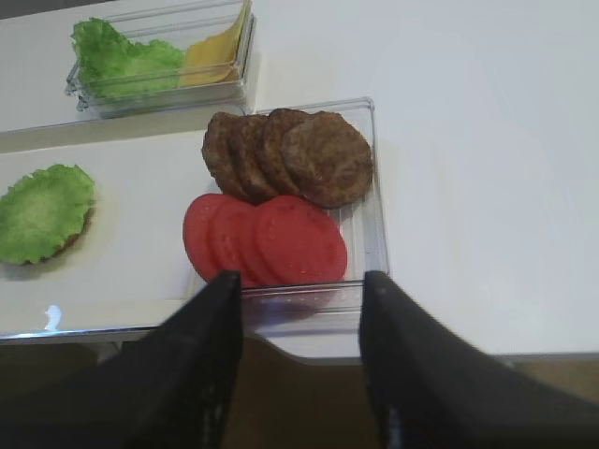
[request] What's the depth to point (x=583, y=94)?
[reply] 44.5 cm
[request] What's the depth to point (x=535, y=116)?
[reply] 43.8 cm
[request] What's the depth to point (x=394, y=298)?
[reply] 10.0 cm
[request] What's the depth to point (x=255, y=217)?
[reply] 36.1 cm
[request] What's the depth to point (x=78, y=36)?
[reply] 49.7 cm
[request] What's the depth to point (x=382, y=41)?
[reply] 55.4 cm
